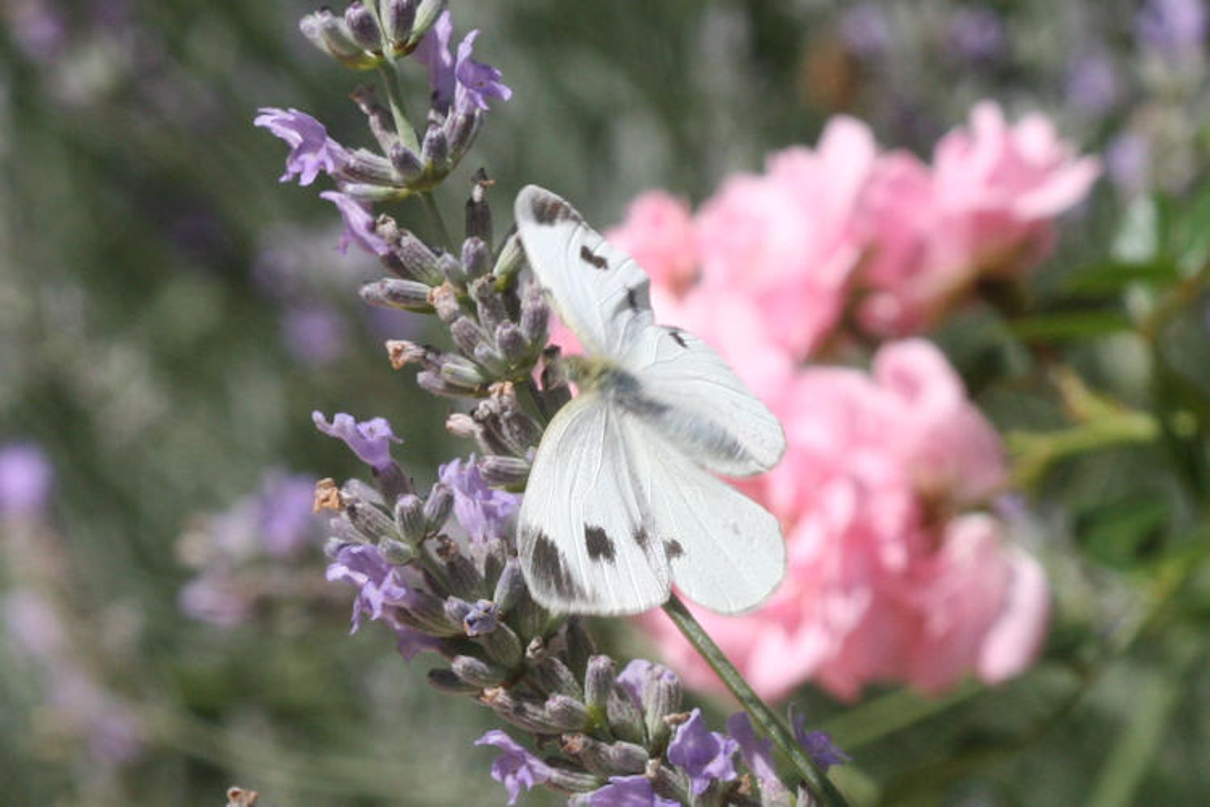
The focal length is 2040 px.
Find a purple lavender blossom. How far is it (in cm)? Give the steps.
Pixel: (438, 60)
Edge pixels: (441, 13), (441, 110)
Span in the image = 110 - 13 = 97 px
Physical span ≈ 1.0 cm
Distance = focal length * physical span / span in the image = 2040 * 1.0 / 97 = 21.0 cm
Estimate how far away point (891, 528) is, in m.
0.30
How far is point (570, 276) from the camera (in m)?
0.20
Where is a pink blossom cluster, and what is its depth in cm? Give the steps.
Pixel: (880, 423)
Edge pixels: (860, 123), (875, 680)
Span in the image = sqrt((875 - 860)^2 + (680 - 123)^2) = 557 px
Physical span ≈ 8.6 cm
Distance = focal length * physical span / span in the image = 2040 * 8.6 / 557 = 31.5 cm
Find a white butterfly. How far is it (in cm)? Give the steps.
Pixel: (639, 447)
Edge pixels: (562, 199), (688, 596)
Span in the image = sqrt((688 - 562)^2 + (596 - 199)^2) = 417 px
Physical span ≈ 4.1 cm
Distance = focal length * physical span / span in the image = 2040 * 4.1 / 417 = 20.1 cm
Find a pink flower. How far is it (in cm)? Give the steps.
Pixel: (883, 541)
Edge pixels: (844, 696), (928, 344)
Span in the image = sqrt((928 - 844)^2 + (696 - 344)^2) = 362 px
Physical span ≈ 5.5 cm
Distance = focal length * physical span / span in the image = 2040 * 5.5 / 362 = 31.0 cm
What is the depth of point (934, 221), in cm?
33.0
